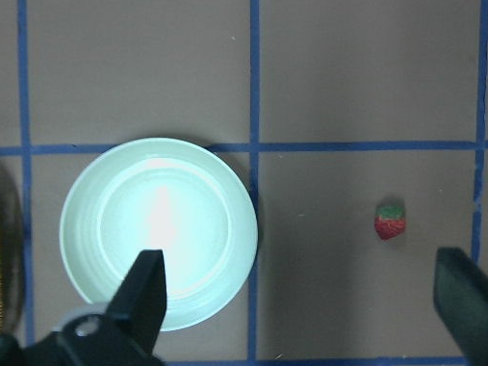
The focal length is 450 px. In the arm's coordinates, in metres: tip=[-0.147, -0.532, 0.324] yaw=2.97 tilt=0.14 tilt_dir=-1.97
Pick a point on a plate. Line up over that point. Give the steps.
Plate: pixel (155, 193)
Spot straight below the gripper: (275, 167)
Error right in the image ≈ -0.125 m
Error up in the image ≈ -0.025 m
Image right, in the arm's axes = (cos(yaw), sin(yaw)) = (cos(2.97), sin(2.97)) = (-0.985, 0.171)
Image up, in the arm's axes = (-sin(yaw), cos(yaw)) = (-0.171, -0.985)
Move = error right · image right + error up · image up = -0.125 · (-0.985, 0.171) + (-0.025) · (-0.171, -0.985) = (0.127, 0.003) m
New position = tip + move = (-0.147, -0.532) + (0.127, 0.003) = (-0.020, -0.529) m
Length of the move = √(0.127² + 0.003²) = 0.127 m
Already lined up (within 0.02 m)? 0.127 ≥ 0.02, so no
